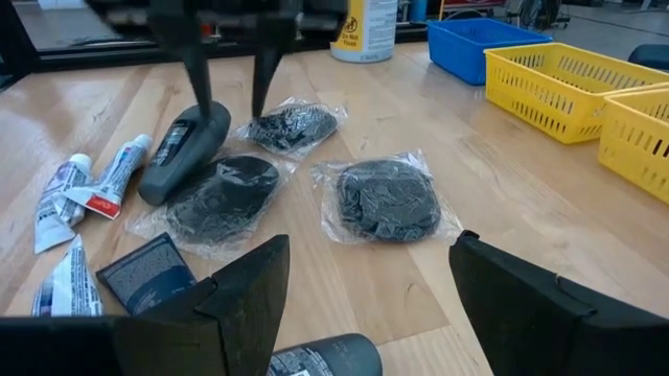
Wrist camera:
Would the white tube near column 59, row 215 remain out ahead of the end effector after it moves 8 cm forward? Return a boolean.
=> true
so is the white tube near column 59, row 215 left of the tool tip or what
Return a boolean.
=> true
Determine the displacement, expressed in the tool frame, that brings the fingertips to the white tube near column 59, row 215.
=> left 20.3 cm, down 4.4 cm, forward 12.0 cm
